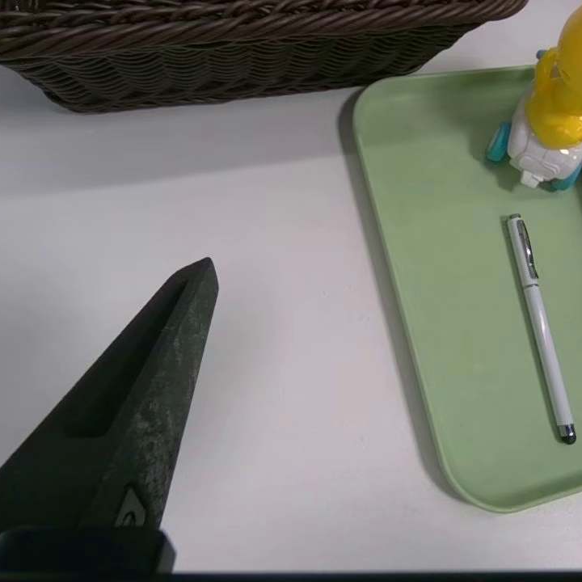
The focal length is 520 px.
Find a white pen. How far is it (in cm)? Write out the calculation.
Position in the image: (518, 231)
Endpoints: (513, 214), (568, 443)
Apparent span = √((568 - 513)² + (443 - 214)²) = 236 px
Real span ≈ 13.8 cm
Depth = focal length × real span / apparent span = 520 × 13.8 / 236 = 30.4 cm
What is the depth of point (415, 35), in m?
0.268
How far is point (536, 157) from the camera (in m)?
0.312
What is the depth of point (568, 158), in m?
0.312
